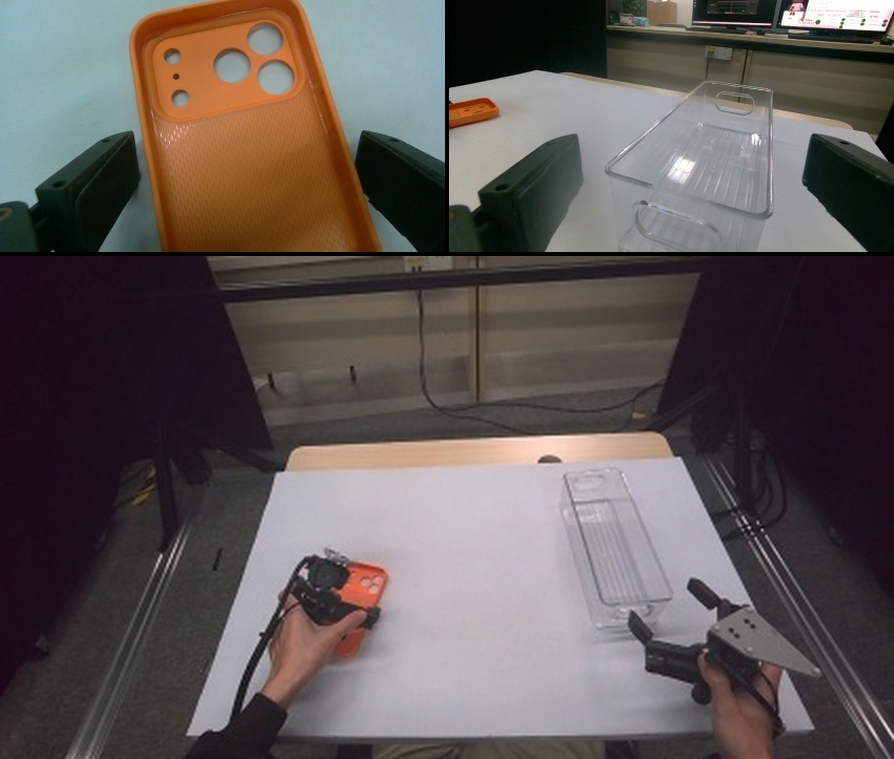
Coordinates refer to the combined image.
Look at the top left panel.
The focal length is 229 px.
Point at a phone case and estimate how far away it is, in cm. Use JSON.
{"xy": [247, 136], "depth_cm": 9.8}
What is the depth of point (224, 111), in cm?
10.0
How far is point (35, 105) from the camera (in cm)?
10.7
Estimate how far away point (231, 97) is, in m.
0.101
